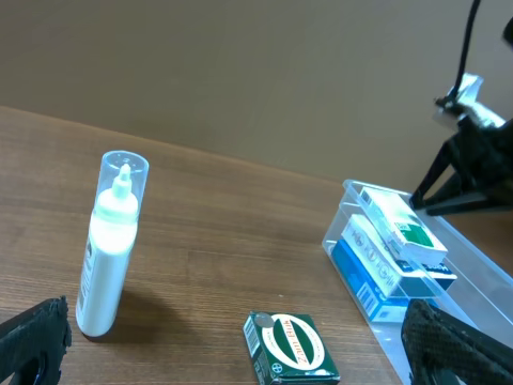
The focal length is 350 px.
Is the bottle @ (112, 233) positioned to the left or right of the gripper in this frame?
left
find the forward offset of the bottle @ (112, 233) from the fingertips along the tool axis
0.114 m
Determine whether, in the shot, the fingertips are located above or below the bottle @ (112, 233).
below
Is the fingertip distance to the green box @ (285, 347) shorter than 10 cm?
no
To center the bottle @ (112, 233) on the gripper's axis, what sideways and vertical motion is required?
left: 0.079 m; down: 0.047 m
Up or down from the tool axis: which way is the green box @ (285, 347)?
down
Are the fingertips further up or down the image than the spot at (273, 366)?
up
